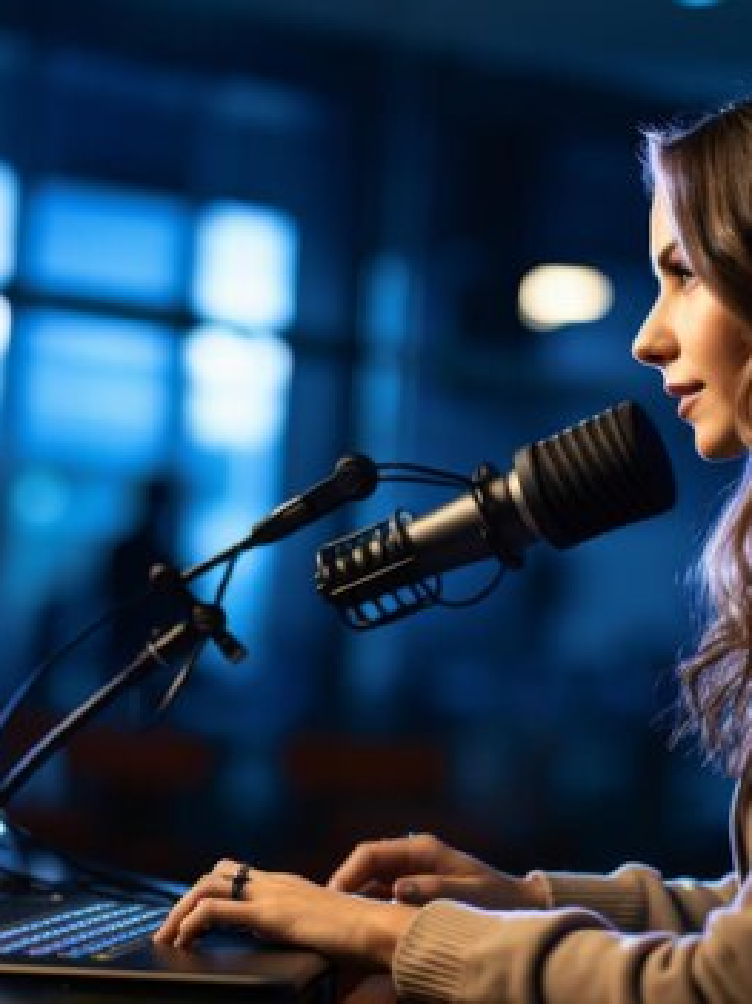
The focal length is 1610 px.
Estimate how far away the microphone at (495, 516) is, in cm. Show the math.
Edge pixels: (325, 602), (665, 447)
Actual size across the view: about 29.3 cm
Size in pixels = sqrt((665 - 325)^2 + (602 - 447)^2) = 374 px
Depth = focal length * actual size / size in pixels = 1610 * 29.3 / 374 = 126.1 cm
